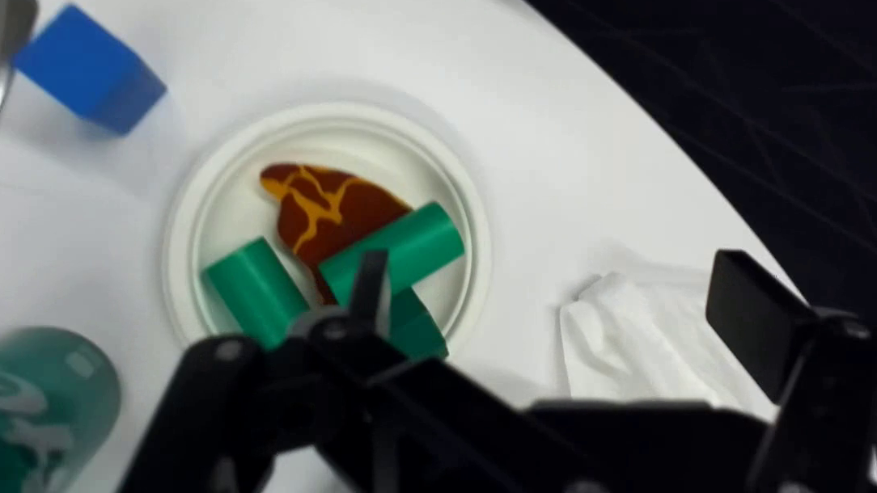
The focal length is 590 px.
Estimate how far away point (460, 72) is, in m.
0.311
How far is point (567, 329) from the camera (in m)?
0.324
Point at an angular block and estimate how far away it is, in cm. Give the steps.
Pixel: (85, 67)
Opposite edges: (65, 105), (117, 39)
Size in pixels = √((117 − 65)² + (105 − 39)²) = 84 px
True size ≈ 2.9 cm
Distance = focal length × true size / size in pixels = 590 × 2.9 / 84 = 20.4 cm
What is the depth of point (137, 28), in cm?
26.6
